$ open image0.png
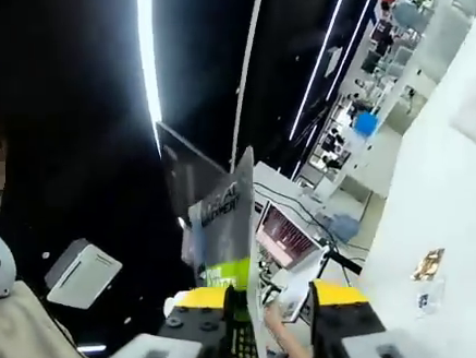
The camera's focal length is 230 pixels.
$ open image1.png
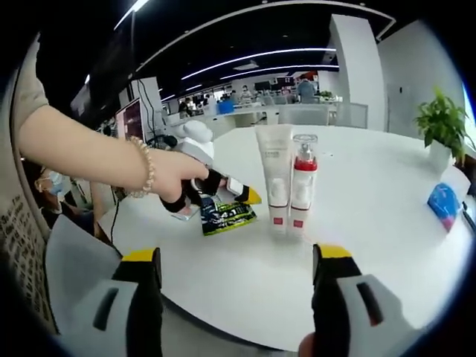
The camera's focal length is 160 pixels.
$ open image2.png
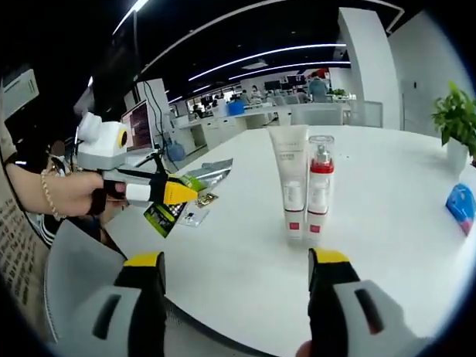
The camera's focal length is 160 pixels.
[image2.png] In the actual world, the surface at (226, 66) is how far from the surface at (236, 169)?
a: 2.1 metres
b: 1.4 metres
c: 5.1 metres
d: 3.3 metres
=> c
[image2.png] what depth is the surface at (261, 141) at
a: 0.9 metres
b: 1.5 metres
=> a
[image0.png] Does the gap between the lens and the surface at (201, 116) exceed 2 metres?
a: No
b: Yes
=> b
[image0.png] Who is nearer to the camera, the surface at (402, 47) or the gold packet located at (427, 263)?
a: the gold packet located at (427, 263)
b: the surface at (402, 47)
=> a
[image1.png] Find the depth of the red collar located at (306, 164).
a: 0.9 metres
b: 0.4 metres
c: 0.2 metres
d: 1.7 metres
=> c
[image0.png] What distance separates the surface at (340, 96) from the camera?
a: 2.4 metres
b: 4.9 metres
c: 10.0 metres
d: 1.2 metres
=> b
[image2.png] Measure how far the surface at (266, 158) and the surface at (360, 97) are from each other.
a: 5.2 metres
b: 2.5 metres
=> b
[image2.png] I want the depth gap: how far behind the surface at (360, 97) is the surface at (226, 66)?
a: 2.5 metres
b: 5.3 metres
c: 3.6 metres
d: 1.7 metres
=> a
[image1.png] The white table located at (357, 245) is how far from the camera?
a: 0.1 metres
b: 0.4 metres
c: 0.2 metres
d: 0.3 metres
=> c
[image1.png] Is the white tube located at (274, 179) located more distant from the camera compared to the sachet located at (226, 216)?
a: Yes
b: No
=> b
